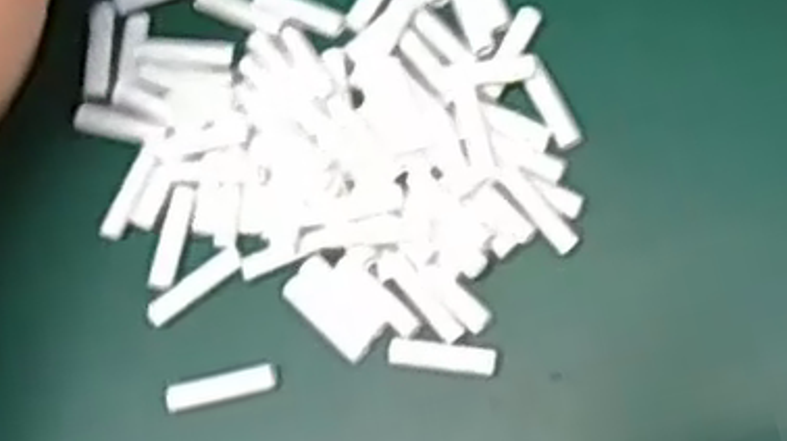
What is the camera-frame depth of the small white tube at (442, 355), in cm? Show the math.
Opposite edges: (387, 352), (498, 364)
Real size across the line of sight ≈ 2.3 cm
Apparent size = √((498 − 387)² + (364 − 352)²) = 112 px
Focal length ≈ 1310 px
Distance = focal length × real size / apparent size = 1310 × 2.3 / 112 = 26.9 cm
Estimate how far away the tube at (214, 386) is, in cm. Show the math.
Opposite edges: (164, 401), (279, 376)
Real size across the line of sight ≈ 2.5 cm
Apparent size = √((279 − 164)² + (401 − 376)²) = 118 px
Distance = focal length × real size / apparent size = 1310 × 2.5 / 118 = 27.8 cm
